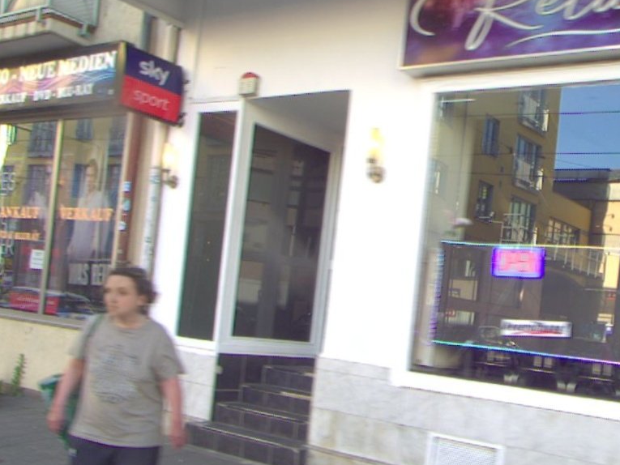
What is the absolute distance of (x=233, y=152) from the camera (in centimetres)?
769

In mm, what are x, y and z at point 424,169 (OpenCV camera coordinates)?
(893, -465, 6240)

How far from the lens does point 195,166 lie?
815cm

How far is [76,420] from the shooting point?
4390 mm

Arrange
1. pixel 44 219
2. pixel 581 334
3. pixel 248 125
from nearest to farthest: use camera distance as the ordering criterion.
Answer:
pixel 581 334, pixel 248 125, pixel 44 219

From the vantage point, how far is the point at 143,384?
4.26 m

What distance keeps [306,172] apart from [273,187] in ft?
1.65

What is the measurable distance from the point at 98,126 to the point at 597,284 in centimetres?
685

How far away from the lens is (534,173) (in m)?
9.26

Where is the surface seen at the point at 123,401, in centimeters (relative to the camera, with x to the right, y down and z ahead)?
(-92, 83, 420)

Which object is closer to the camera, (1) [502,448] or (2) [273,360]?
(1) [502,448]

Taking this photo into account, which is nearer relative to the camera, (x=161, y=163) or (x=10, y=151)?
(x=161, y=163)

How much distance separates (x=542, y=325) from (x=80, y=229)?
21.0ft

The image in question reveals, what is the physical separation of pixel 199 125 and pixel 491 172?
15.1 ft

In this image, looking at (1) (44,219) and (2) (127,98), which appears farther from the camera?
(1) (44,219)

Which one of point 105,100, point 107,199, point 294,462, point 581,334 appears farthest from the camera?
point 107,199

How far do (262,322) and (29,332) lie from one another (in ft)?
10.4

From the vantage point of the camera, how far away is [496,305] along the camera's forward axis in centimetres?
564

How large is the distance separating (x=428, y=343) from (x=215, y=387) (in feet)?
7.58

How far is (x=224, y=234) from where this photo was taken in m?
7.53

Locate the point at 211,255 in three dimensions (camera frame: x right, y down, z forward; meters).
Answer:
(-0.88, 0.22, 7.82)

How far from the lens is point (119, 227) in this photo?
8703 millimetres

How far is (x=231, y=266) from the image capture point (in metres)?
7.70
